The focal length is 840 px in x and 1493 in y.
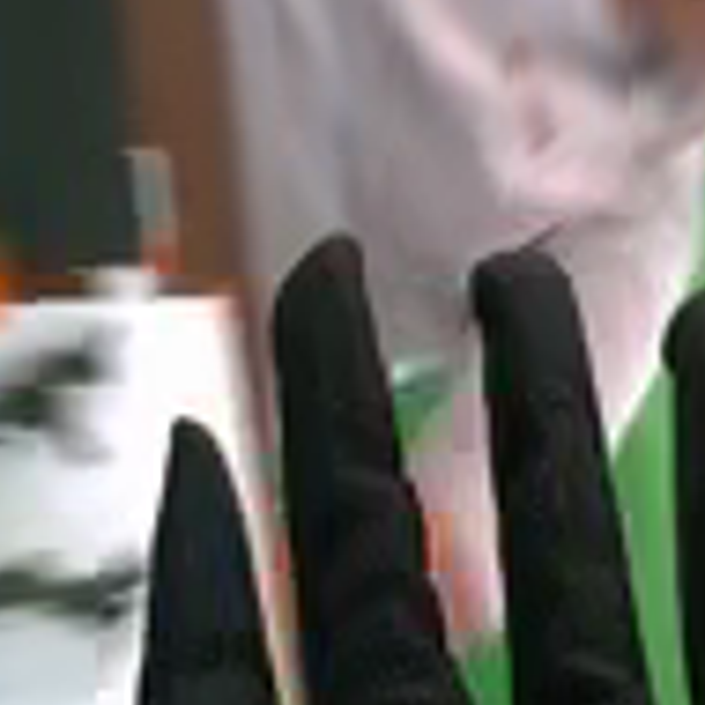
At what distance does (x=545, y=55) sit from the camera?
0.682 meters

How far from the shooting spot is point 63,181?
340 mm

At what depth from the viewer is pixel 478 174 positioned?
2.308 feet

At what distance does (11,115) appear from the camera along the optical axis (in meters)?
0.317

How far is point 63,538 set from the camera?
312 mm

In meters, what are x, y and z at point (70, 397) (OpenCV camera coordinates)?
(-0.098, 0.010, 0.327)

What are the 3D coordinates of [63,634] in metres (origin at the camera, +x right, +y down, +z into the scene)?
(-0.096, 0.055, 0.304)

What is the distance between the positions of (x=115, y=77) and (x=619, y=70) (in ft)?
1.406

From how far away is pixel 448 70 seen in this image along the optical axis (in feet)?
2.284

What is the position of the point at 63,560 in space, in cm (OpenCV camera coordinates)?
(-9.7, 4.1, 31.0)

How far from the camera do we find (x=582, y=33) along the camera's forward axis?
0.674 meters

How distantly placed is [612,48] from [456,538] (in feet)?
0.849

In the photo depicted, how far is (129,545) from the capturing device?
0.350 meters

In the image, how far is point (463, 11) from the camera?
69.2cm
